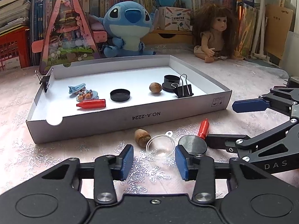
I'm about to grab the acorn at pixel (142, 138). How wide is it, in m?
0.02 metres.
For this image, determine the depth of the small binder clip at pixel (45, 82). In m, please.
0.24 metres.
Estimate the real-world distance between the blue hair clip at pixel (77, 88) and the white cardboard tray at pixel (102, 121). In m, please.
0.13 metres.
